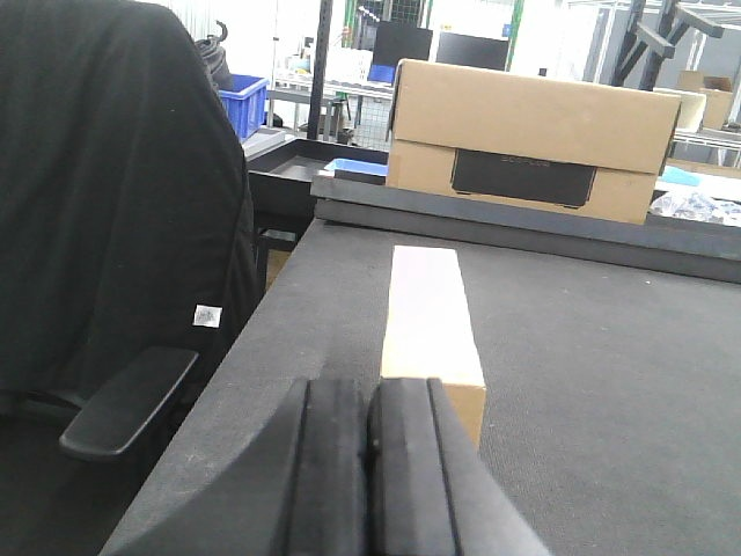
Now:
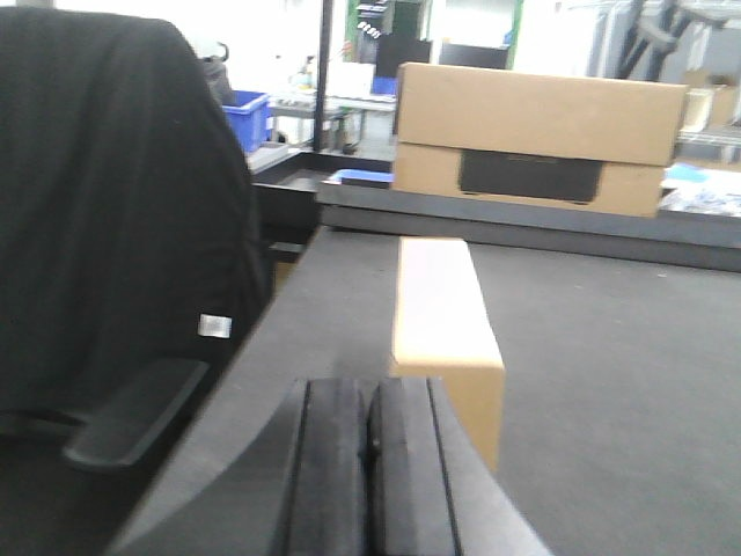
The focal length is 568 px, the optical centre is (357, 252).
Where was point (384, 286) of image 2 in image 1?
[375, 284]
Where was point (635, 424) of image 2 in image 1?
[613, 433]
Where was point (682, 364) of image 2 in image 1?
[662, 373]
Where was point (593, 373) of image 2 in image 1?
[575, 380]
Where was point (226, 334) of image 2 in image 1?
[217, 323]
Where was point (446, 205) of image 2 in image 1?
[438, 204]
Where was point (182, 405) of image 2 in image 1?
[171, 396]
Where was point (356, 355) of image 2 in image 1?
[345, 354]
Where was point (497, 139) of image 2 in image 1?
[492, 140]
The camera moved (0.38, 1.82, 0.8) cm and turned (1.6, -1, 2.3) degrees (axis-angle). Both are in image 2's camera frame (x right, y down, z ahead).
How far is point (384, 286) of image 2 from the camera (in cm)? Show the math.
Match in image 1: (375, 284)
Lens distortion: small
Corrected for the turn = (375, 284) rotated by (-1.6, 1, -2.3) degrees = (387, 299)
Parallax in y = 299 - 286 = 13 px
Pixels from centre = 299 - 252 = 47 px
Depth = (focal length * move down - pixels from centre * move ahead) / parallax = (568 * 1.82 - 47 * 0.8) / 13 = (1033.76 - 37.6) / 13 = 996.16 / 13 = 76.6 cm
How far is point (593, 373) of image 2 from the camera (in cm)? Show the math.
Match in image 1: (575, 380)
Lens distortion: small
Corrected for the turn = (575, 380) rotated by (-1.6, 1, -2.3) degrees = (593, 389)
Parallax in y = 389 - 373 = 16 px
Pixels from centre = 389 - 252 = 137 px
Depth = (focal length * move down - pixels from centre * move ahead) / parallax = (568 * 1.82 - 137 * 0.8) / 16 = (1033.76 - 109.6) / 16 = 924.16 / 16 = 57.8 cm
